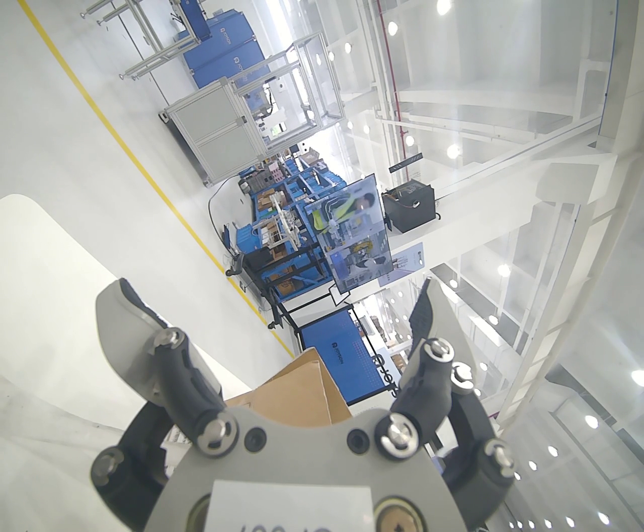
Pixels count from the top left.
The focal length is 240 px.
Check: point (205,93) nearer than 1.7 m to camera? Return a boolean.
False
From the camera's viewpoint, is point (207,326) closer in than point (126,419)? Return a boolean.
False
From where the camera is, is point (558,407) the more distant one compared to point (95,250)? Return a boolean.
True
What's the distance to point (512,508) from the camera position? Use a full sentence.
The image puts point (512,508) at a depth of 8.26 m.
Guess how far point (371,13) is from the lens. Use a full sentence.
The camera sees point (371,13) at a depth of 8.88 m.
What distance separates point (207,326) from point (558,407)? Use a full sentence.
distance from point (207,326) to point (558,407) is roughly 12.55 m
